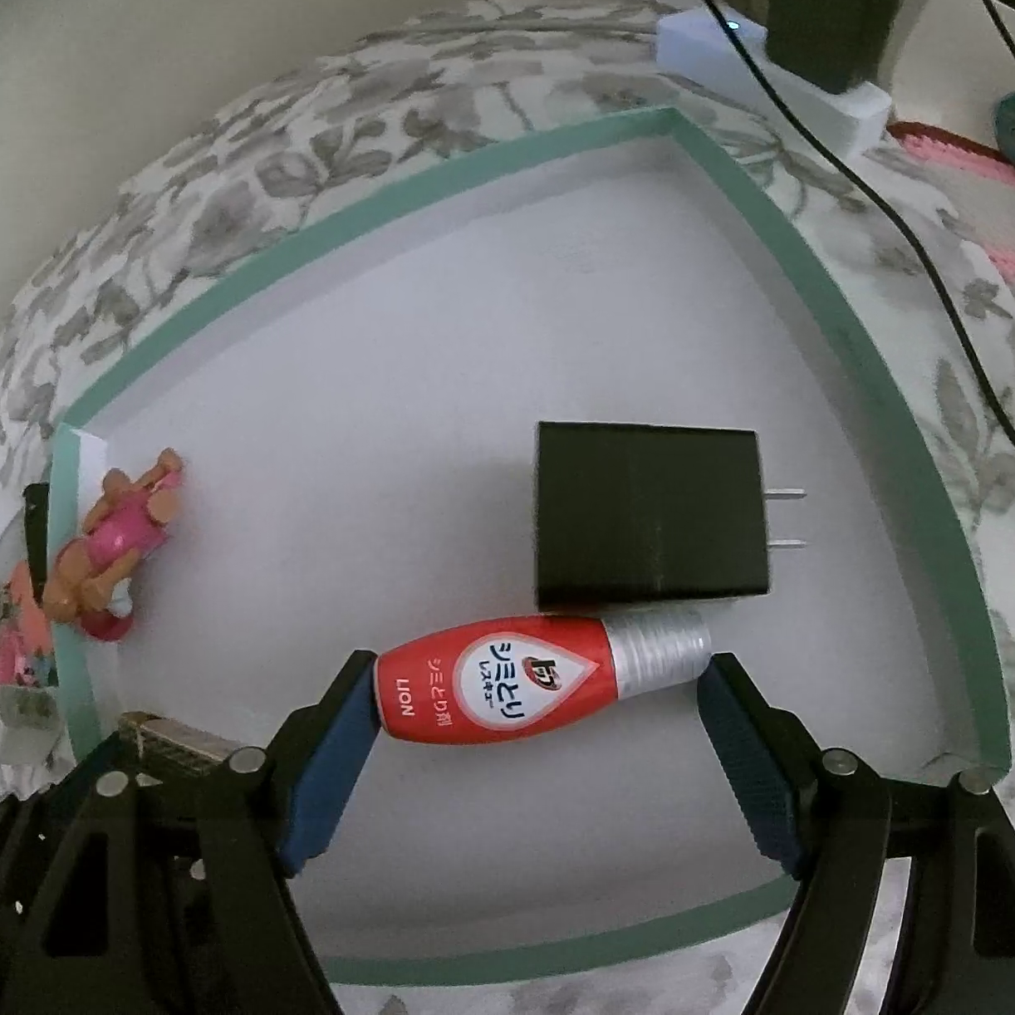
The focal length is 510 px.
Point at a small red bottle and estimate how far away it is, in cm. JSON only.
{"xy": [502, 679], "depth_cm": 10.2}
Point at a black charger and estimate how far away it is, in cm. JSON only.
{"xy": [645, 514], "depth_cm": 10.6}
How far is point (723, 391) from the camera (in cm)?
13.7
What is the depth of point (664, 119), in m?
0.137
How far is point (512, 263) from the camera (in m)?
0.157
